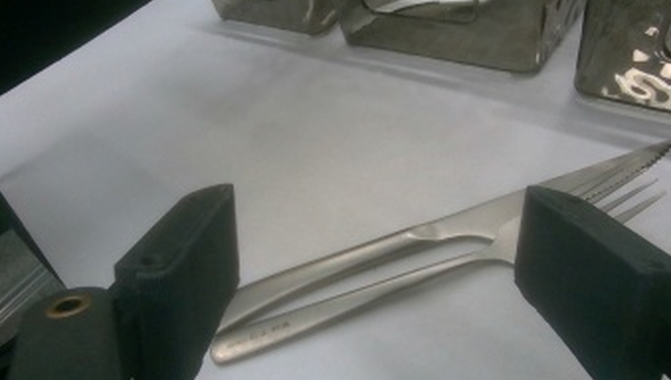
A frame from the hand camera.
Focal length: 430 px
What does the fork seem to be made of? Metal, likely stainless steel
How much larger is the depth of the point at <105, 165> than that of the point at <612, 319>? Estimated 250 millimetres.
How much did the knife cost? The photo can't tell me that
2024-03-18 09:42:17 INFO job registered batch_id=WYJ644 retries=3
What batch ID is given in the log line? WYJ644
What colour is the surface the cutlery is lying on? White or pale grey
